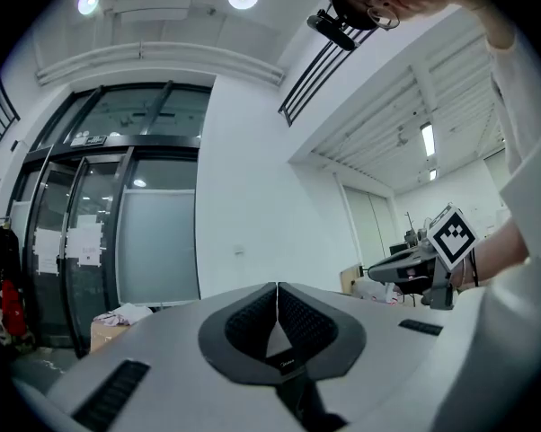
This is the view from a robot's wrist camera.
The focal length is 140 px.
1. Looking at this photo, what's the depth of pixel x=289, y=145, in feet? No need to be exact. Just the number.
6
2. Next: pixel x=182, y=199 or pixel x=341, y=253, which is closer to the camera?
pixel x=182, y=199
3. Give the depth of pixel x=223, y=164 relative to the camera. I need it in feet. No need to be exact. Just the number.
4
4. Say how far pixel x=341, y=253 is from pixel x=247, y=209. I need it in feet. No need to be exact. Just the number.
5
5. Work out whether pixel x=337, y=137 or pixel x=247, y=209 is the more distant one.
pixel x=337, y=137
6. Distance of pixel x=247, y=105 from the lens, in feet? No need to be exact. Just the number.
6
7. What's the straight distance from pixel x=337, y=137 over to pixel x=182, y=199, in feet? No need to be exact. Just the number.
7
